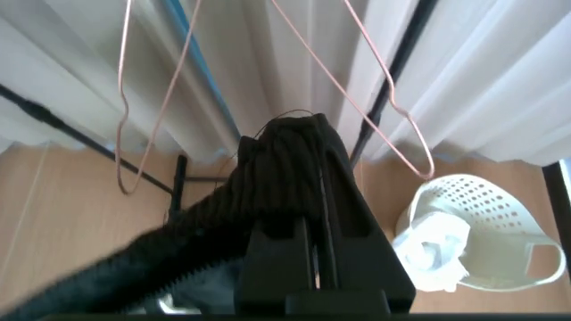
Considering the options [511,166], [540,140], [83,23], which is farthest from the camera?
[511,166]

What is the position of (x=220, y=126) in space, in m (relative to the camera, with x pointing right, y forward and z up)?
(-0.232, 1.059, 0.126)

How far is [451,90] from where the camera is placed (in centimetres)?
86.8

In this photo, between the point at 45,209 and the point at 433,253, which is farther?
the point at 45,209

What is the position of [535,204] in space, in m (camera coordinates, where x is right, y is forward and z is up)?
(1.113, 1.285, -0.194)

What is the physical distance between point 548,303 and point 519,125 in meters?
0.755

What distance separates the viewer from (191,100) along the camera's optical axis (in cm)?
103.2

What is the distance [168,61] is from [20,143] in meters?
1.289

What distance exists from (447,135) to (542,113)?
0.298 metres

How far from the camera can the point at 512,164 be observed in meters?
1.353

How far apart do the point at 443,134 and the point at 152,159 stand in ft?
4.412

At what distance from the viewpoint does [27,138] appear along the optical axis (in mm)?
1462

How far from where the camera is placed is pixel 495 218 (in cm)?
110.2

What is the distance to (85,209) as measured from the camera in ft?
4.705

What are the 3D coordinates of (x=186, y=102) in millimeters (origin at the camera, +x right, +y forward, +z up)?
(-349, 1027, 208)

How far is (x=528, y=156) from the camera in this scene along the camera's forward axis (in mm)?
1289

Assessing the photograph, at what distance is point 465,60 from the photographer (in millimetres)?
735

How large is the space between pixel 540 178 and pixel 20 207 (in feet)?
8.212

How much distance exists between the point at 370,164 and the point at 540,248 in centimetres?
70.5

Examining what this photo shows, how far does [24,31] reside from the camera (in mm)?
702

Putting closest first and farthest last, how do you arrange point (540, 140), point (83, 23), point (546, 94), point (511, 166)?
1. point (83, 23)
2. point (546, 94)
3. point (540, 140)
4. point (511, 166)

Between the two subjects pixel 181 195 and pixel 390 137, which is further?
pixel 181 195

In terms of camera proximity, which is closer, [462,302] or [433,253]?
[433,253]
